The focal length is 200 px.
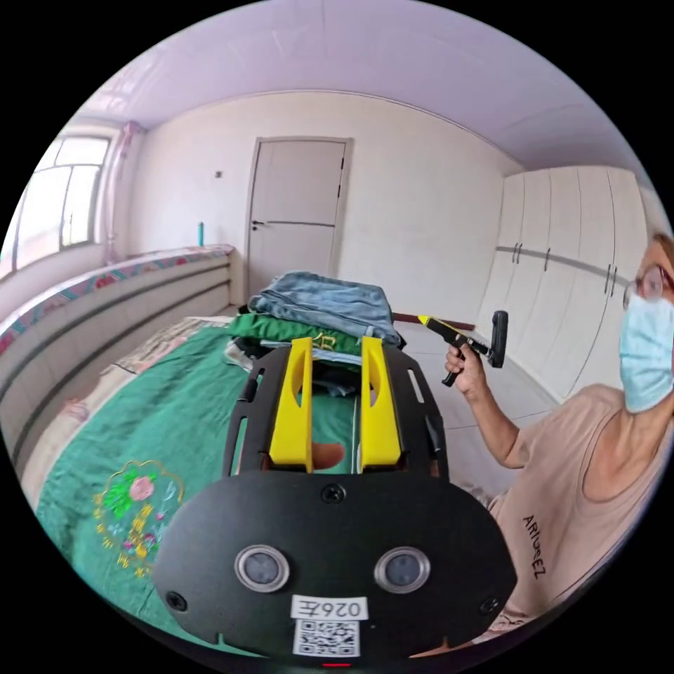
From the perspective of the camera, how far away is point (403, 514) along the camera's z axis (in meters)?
0.040

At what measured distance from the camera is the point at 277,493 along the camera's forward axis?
1.77 inches

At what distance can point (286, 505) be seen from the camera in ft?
0.140

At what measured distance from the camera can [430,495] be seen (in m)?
0.044

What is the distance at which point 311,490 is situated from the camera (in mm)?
47

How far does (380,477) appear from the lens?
0.166 feet
